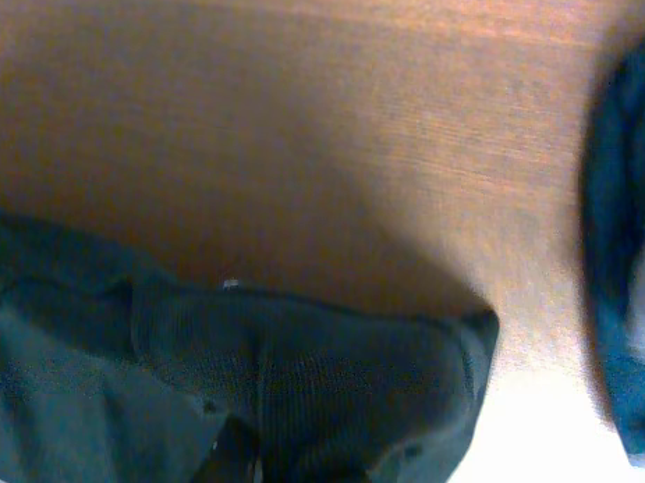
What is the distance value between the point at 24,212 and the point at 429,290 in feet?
1.114

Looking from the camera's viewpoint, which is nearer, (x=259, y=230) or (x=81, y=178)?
(x=259, y=230)

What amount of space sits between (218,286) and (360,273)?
10.7 cm

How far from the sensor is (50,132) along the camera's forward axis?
0.364 m

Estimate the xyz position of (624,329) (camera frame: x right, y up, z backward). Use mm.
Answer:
(168, -49, -268)

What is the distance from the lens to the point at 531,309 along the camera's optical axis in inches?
11.80

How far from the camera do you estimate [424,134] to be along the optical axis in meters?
0.312

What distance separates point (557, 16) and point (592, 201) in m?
0.120

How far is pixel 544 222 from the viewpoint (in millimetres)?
299

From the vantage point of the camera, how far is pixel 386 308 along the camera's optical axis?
12.43 inches

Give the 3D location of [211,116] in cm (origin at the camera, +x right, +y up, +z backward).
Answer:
(-8.6, 9.6, -33.9)

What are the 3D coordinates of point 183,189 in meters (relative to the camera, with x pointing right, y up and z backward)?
(-0.109, 0.040, -0.343)

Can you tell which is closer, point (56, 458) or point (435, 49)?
point (435, 49)

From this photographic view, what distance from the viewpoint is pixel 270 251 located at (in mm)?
330

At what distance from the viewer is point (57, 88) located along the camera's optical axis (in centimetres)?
36.3

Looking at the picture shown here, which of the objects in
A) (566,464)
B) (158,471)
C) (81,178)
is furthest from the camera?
(81,178)

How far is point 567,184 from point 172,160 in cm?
27.6

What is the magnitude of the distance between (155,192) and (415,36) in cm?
22.2

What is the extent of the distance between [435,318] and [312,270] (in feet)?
0.291

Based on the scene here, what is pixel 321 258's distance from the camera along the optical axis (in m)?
0.324

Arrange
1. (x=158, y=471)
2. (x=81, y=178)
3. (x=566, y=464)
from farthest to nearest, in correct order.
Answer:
(x=81, y=178)
(x=158, y=471)
(x=566, y=464)

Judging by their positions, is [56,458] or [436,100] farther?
[56,458]

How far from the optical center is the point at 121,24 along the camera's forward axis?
353 millimetres
